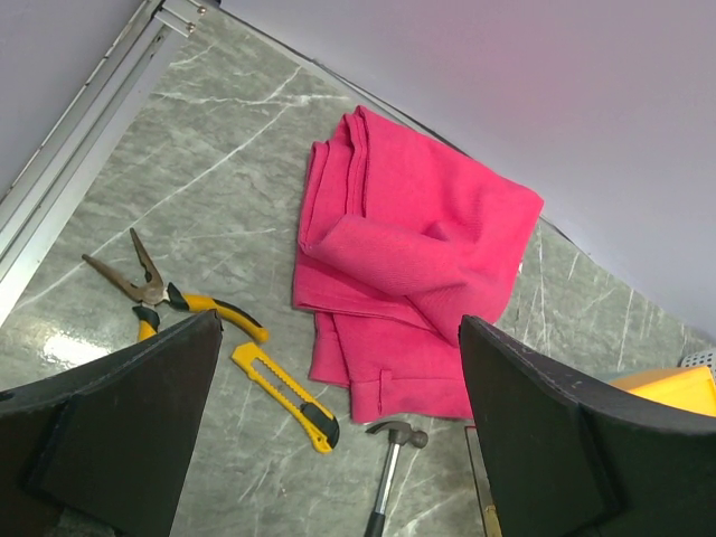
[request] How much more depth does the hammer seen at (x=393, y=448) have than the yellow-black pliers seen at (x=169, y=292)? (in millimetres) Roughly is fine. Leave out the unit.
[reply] 68
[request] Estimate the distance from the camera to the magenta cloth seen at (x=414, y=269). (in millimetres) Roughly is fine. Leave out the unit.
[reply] 415
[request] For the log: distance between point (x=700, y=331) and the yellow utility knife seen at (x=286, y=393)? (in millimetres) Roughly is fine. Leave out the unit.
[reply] 852
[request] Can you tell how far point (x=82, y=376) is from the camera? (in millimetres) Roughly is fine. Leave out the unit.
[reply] 88
